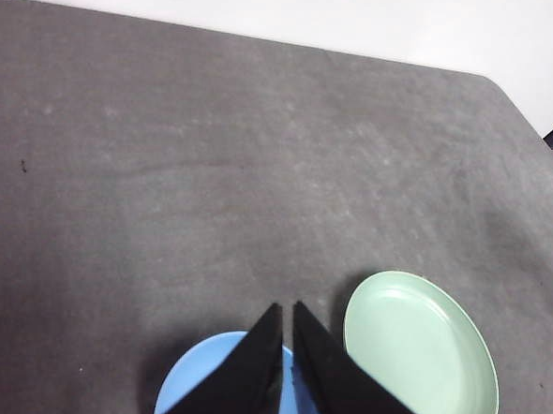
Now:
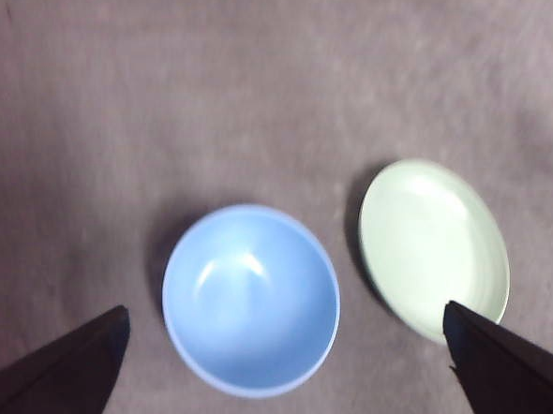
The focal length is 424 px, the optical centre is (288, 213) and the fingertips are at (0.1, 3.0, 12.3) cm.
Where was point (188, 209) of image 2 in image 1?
[180, 335]
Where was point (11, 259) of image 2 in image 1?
[12, 400]
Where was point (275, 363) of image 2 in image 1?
out of view
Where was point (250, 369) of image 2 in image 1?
out of view
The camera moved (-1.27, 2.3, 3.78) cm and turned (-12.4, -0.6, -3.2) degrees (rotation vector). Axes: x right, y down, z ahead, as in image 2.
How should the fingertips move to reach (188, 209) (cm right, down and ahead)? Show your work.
In image 1: (180, 335)
Lens distortion: small
Without the rotation = (180, 335) rotated by (12.4, 0.6, 3.2) degrees = (185, 234)
Disparity in y = 234 - 209 = 25 px
Pixels from centre = 234 - 213 = 21 px
Depth = (focal length * move down - pixels from centre * move ahead) / disparity = (424 * 2.3 - 21 * 3.78) / 25 = (975.2 - 79.38) / 25 = 895.82 / 25 = 35.8 cm
Right of the camera = (x - centre x) * depth / focal length = (188 - 288) * 35.8 / 424 = -8.4 cm
Down from the camera = (y - centre y) * depth / focal length = (209 - 213) * 35.8 / 424 = -0.3 cm
From the fingertips = (right, down, depth) - fingertips = (-8.4, -0.3, 35.8) - (0.1, 3.0, 12.3) = (-8.5, -3.3, 23.5) cm
Is that point where the fingertips would close? no
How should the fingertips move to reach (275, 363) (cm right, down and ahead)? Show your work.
In image 1: out of view, so can't triangulate
Depth ~ 32.4 cm
Right of the camera = (x - centre x) * depth / focal length = (275 - 288) * 32.4 / 424 = -1.0 cm
Down from the camera = (y - centre y) * depth / focal length = (363 - 213) * 32.4 / 424 = 11.5 cm
From the fingertips = (right, down, depth) - fingertips = (-1.0, 11.5, 32.4) - (0.1, 3.0, 12.3) = (-1.1, 8.5, 20.1) cm
Is that point where the fingertips would close? no
